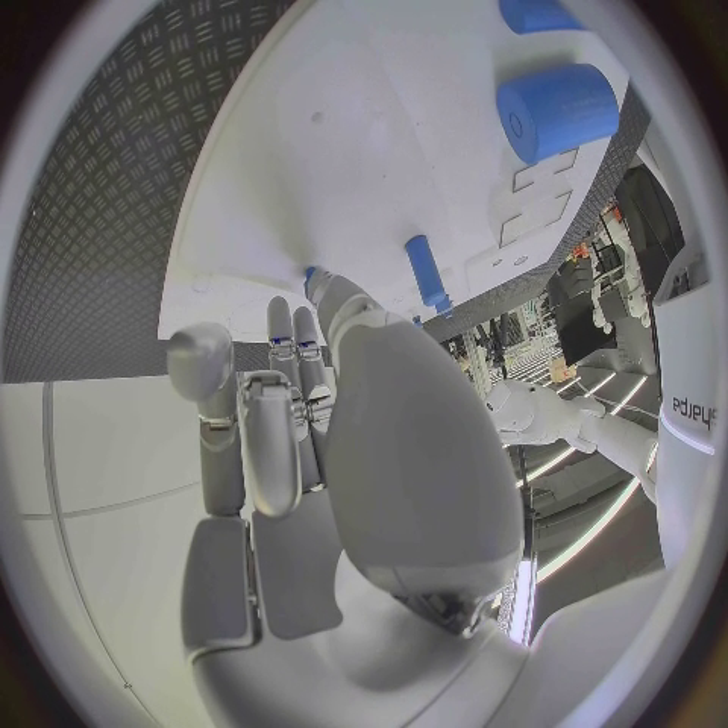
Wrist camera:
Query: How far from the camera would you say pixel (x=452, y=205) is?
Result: I'd say 0.111 meters.
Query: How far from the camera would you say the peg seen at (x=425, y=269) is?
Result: I'd say 0.126 meters.
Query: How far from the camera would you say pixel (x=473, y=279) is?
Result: I'd say 0.244 meters.
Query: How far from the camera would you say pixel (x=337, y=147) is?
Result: I'd say 0.066 meters.
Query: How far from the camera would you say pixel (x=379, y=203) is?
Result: I'd say 0.100 meters.
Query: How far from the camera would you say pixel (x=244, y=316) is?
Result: I'd say 0.178 meters.
